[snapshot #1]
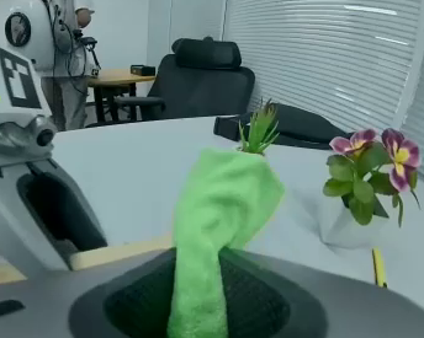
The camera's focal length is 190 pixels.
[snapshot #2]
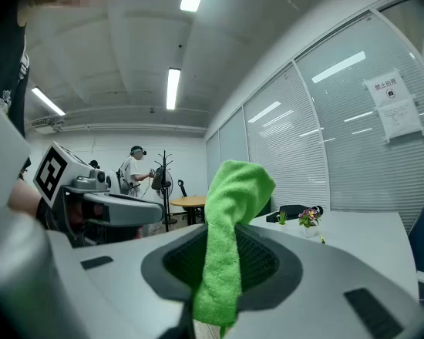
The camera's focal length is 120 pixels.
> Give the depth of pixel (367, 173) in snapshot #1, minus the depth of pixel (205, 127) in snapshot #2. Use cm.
-356.7 cm
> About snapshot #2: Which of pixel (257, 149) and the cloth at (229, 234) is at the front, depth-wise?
the cloth at (229, 234)
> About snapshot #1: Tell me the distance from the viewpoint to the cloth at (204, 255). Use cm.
about 10.0 cm
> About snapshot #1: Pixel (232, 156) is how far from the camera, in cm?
about 12.8 cm
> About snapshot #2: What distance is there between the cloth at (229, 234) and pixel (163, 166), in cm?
about 230.4 cm
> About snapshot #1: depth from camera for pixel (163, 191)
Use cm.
about 26.9 cm
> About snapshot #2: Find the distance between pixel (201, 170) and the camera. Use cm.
about 380.6 cm
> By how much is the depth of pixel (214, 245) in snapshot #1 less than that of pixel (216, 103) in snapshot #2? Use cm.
284.3 cm
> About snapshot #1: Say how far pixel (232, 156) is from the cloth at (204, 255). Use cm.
about 6.6 cm
